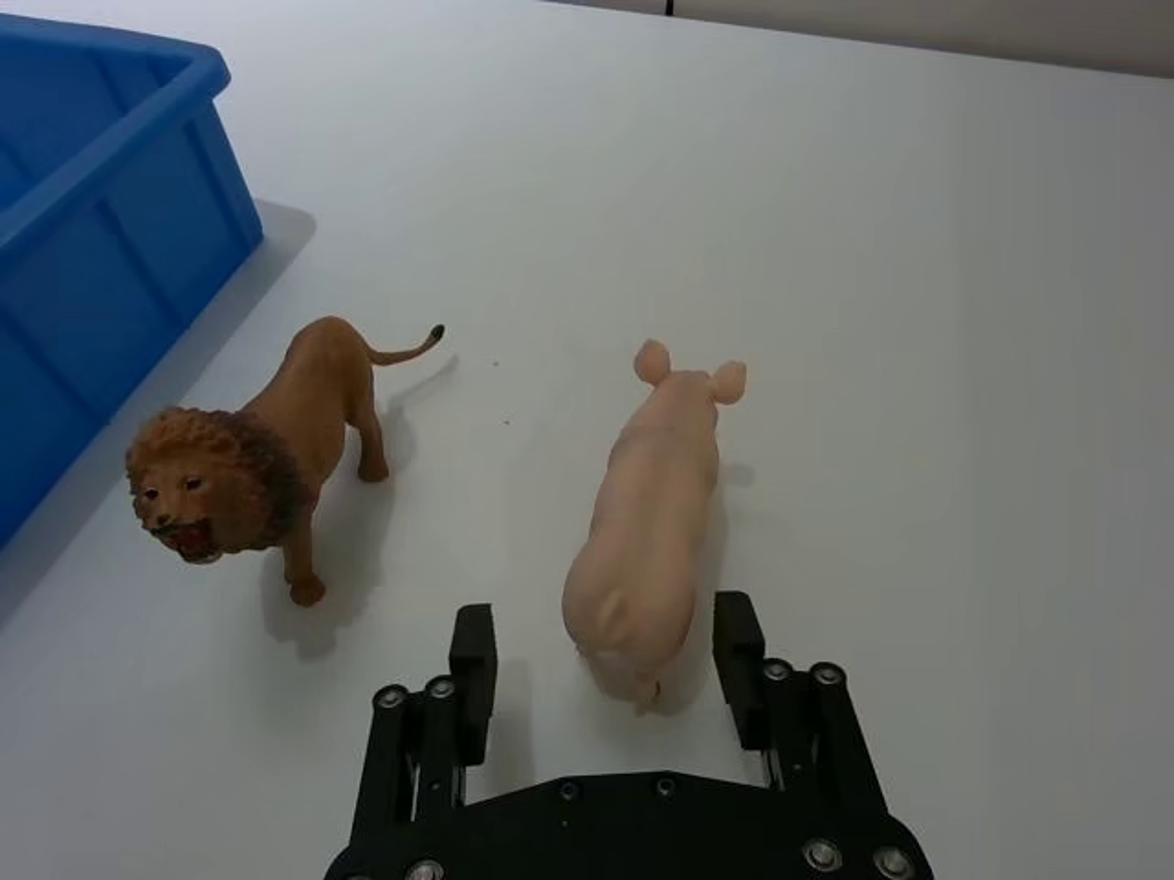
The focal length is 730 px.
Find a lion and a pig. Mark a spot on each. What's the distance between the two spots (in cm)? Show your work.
Lion: pixel (259, 461), depth ≈ 16.0 cm
Pig: pixel (650, 523), depth ≈ 17.1 cm
Gap across the image ≈ 8.9 cm
Depth gap = 17.1 − 16.0 = 1.1 cm
Distance = √(gap across the image² + depth gap²) = √(8.9² + 1.1²) = 9.0 cm
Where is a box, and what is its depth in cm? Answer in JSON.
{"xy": [90, 222], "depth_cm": 21.5}
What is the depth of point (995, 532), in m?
0.217
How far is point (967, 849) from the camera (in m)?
0.166
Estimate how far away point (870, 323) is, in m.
0.272
